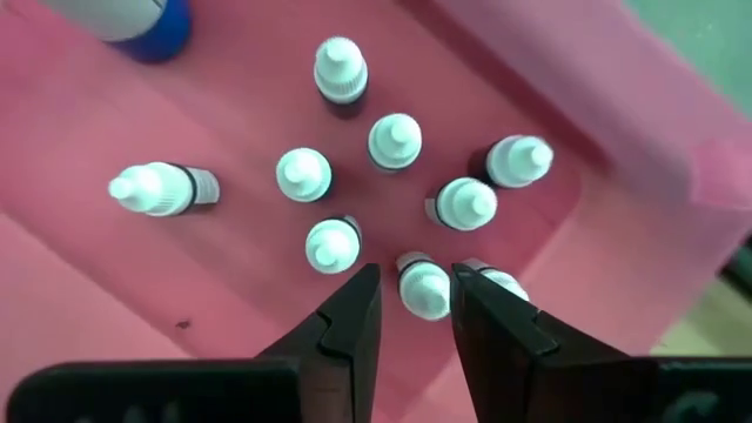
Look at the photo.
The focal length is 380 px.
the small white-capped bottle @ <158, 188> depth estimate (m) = 0.113
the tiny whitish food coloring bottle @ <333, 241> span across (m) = 0.017
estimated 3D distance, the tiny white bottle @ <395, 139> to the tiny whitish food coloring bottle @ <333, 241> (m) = 0.036
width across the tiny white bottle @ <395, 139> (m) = 0.017
